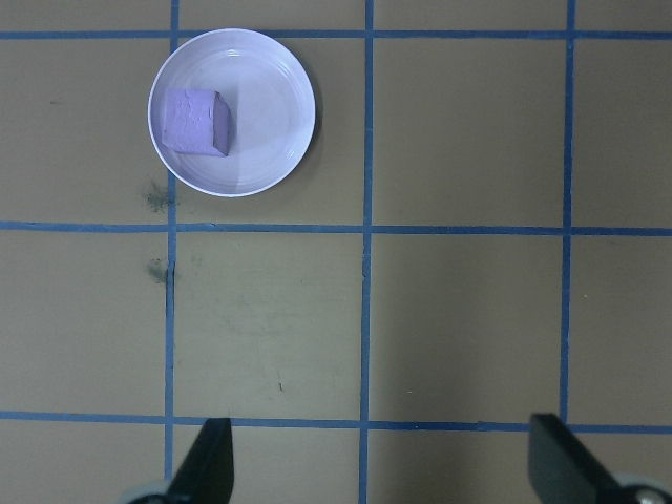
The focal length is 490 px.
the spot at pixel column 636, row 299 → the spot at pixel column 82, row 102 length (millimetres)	721
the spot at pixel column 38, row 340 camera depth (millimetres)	603
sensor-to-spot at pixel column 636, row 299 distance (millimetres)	583
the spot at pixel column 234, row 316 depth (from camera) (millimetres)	597
